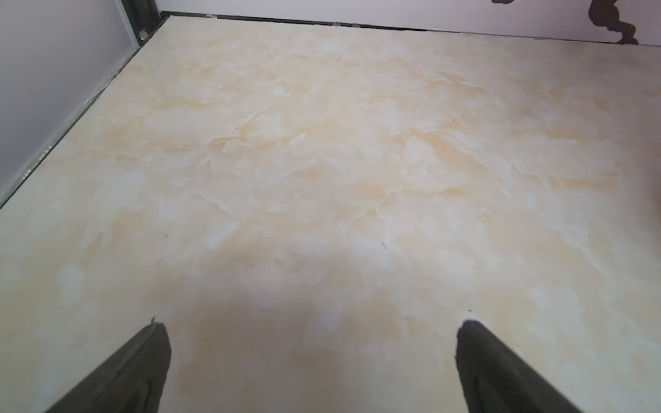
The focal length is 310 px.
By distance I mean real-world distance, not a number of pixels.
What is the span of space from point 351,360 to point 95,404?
0.12 metres

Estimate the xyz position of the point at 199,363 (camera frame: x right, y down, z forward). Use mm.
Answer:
(-66, 72, 160)

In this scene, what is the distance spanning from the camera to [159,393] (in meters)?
0.10

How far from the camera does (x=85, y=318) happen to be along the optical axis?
0.17 meters

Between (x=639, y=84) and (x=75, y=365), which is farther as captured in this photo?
(x=639, y=84)

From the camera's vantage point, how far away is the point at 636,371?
0.18 meters

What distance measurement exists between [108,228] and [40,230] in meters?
0.04

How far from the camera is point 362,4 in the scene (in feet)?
1.24

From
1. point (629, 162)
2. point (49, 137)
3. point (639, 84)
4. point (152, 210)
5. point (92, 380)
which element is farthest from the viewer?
point (639, 84)

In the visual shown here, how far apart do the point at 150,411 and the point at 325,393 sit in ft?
0.28

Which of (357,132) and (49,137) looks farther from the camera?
(49,137)

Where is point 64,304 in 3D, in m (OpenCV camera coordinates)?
(-0.148, 0.051, 0.168)

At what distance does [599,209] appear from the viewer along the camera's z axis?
0.757ft

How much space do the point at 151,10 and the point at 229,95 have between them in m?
0.23

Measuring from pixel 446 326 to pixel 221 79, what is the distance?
0.27 m

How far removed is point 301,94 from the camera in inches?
11.12

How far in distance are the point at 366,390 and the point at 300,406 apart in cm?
3.2

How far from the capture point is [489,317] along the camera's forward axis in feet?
0.60

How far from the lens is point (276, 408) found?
0.15m

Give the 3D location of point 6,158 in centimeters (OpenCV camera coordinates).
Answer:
(-28.9, -3.9, 25.0)

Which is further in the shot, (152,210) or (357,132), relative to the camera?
(357,132)

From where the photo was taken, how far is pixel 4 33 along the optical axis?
0.755 ft

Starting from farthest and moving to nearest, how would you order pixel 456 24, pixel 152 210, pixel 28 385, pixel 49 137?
pixel 456 24 > pixel 49 137 > pixel 152 210 > pixel 28 385
